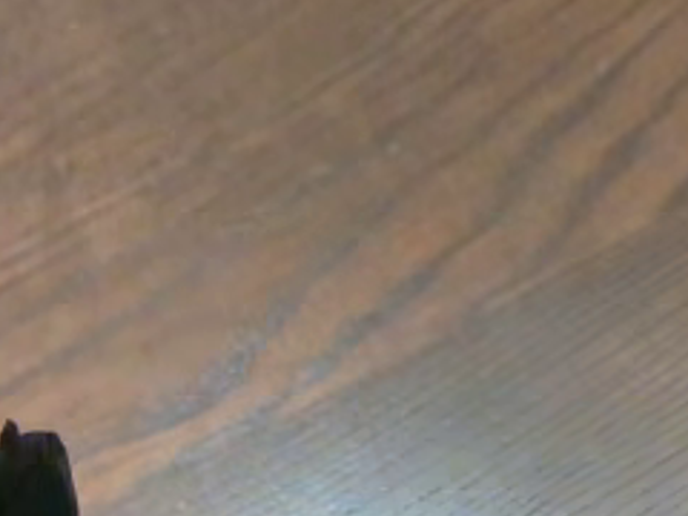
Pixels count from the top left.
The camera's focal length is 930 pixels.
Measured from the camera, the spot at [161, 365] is 12.6 in away.
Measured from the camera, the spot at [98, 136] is 12.5 in away.
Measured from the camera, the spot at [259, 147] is 12.2 in away.
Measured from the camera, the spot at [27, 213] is 12.7 in away.
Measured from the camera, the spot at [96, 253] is 12.6 in away.
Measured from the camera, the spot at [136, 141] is 12.5 in away.
